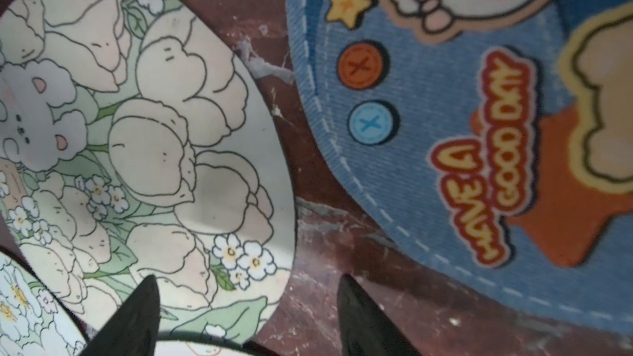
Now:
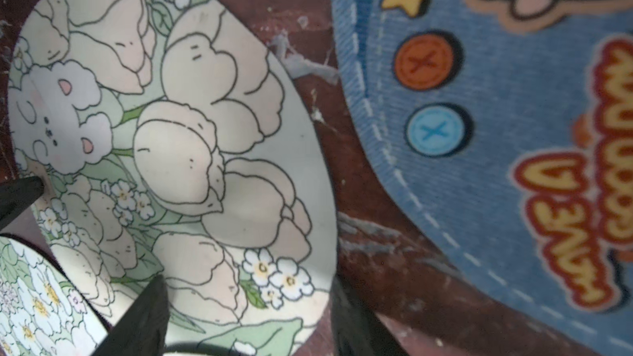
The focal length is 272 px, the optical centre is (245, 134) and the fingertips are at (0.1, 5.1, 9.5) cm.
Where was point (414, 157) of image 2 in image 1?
[355, 146]
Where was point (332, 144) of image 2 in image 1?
[290, 136]
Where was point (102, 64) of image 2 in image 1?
[78, 64]
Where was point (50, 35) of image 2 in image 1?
[24, 34]
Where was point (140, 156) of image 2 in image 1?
[115, 151]
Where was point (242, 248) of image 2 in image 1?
[212, 234]
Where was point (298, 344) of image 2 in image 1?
[263, 321]
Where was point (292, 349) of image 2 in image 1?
[258, 327]
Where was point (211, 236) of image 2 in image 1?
[184, 225]
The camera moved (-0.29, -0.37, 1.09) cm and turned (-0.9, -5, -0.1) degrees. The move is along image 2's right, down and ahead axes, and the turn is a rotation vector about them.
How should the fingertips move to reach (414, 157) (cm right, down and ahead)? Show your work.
Same point in image 1: (355, 146)
Lens distortion: small
Without the rotation = (355, 146) rotated by (0.9, 5, 0.1) degrees = (384, 142)
Shift in x = 384 − 414 = -30 px
Pixels from centre = 384 − 245 = 139 px
Depth = (focal length × move right − pixels from centre × move ahead) ÷ shift = (272 × (-0.29) − 139 × 1.09) ÷ (-30) = (-78.88 − 151.51) ÷ (-30) = -230.39 ÷ (-30) = 7.7 cm
Right of the camera = (x − centre x) × depth ÷ focal length = (414 − 245) × 7.7 ÷ 272 = 4.8 cm
Down from the camera = (y − centre y) × depth ÷ focal length = (157 − 134) × 7.7 ÷ 272 = 0.7 cm
From the fingertips = (right, down, depth) − fingertips = (4.8, 0.7, 7.7) − (0.1, 5.1, 9.5) = (4.7, -4.4, -1.8) cm
Between the fingers? no
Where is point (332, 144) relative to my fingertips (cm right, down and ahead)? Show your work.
Same point in image 1: (290, 136)
Lens distortion: small
Without the rotation = (290, 136) rotated by (0.9, 5, 0.1) degrees = (315, 132)
Shift in x = 315 − 332 = -17 px
Pixels from centre = 315 − 245 = 70 px
Depth = (focal length × move right − pixels from centre × move ahead) ÷ shift = (272 × (-0.29) − 70 × 1.09) ÷ (-17) = (-78.88 − 76.3) ÷ (-17) = -155.18 ÷ (-17) = 9.1 cm
Right of the camera = (x − centre x) × depth ÷ focal length = (332 − 245) × 9.1 ÷ 272 = 2.9 cm
Down from the camera = (y − centre y) × depth ÷ focal length = (144 − 134) × 9.1 ÷ 272 = 0.3 cm
From the fingertips = (right, down, depth) − fingertips = (2.9, 0.3, 9.1) − (0.1, 5.1, 9.5) = (2.8, -4.8, -0.4) cm
Between the fingers? no
